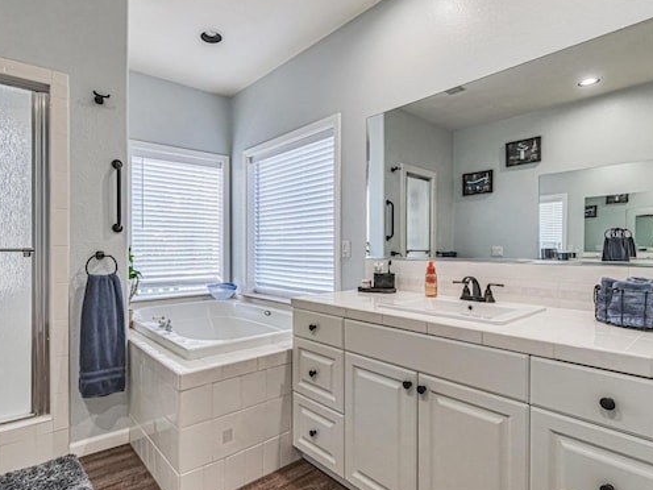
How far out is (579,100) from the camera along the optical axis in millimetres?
1716

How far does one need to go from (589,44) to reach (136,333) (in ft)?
9.17

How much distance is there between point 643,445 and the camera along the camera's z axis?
101 cm

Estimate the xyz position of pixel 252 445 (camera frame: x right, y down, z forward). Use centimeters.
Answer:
(-38, 101, 189)

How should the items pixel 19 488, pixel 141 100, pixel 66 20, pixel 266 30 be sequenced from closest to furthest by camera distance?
pixel 19 488 → pixel 66 20 → pixel 266 30 → pixel 141 100

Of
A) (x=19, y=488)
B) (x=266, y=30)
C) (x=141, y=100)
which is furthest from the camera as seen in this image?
(x=141, y=100)

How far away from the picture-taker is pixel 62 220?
2.05 m

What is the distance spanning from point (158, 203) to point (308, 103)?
1.62 m

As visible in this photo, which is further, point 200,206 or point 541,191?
point 200,206

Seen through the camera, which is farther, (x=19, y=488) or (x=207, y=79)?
(x=207, y=79)

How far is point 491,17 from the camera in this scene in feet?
6.32

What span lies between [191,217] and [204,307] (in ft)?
2.83

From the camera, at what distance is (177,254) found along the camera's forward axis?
11.4ft

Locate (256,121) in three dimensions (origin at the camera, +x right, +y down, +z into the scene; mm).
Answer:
(-644, -1104, 3425)

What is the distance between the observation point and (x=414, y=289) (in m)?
2.26

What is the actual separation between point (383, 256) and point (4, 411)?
2.27 m

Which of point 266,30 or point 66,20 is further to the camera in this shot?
point 266,30

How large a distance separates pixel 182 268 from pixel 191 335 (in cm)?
66

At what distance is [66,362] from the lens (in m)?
2.06

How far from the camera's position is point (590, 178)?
169 cm

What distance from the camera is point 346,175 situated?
2.62 m

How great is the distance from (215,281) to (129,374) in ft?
4.95

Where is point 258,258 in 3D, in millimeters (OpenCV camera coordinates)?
(-645, 131, 3543)
